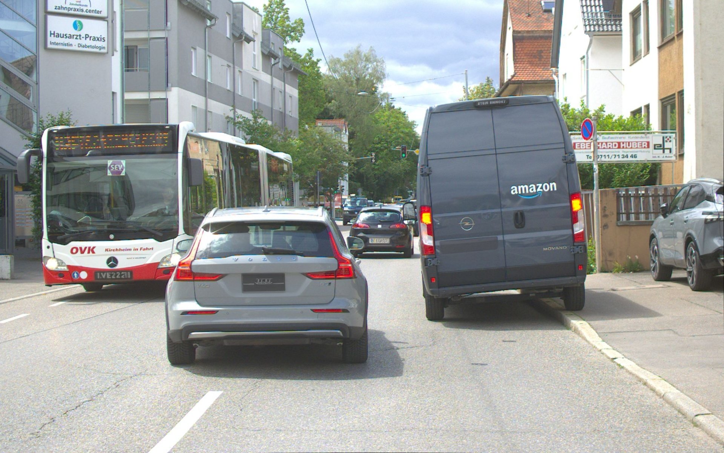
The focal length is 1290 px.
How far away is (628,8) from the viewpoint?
127ft

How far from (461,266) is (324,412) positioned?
6427mm

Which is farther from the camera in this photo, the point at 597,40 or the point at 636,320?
the point at 597,40

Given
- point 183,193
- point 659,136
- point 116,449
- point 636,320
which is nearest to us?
point 116,449

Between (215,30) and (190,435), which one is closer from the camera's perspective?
(190,435)

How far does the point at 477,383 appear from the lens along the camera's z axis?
11066mm

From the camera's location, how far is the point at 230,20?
227 feet

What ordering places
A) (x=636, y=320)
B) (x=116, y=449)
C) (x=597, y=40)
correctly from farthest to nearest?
1. (x=597, y=40)
2. (x=636, y=320)
3. (x=116, y=449)

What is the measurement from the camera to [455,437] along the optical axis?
8573 millimetres

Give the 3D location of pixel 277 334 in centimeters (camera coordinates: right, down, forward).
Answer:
(-69, 94, 1090)

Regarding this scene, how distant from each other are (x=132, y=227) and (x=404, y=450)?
14.3 meters

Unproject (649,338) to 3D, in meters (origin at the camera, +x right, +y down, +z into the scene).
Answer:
(3.11, 1.24, 13.89)

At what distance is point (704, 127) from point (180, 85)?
1426 inches

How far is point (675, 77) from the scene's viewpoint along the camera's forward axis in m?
32.8

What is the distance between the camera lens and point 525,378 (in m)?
11.2

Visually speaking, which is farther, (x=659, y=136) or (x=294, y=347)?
(x=659, y=136)

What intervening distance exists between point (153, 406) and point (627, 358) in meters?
5.00

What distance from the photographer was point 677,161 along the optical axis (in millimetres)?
29623

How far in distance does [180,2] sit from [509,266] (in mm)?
48054

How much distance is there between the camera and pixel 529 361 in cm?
1256

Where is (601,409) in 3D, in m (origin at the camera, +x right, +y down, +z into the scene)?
(1.82, 1.40, 9.73)

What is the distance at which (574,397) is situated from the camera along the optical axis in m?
10.2

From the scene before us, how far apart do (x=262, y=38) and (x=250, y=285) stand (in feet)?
214
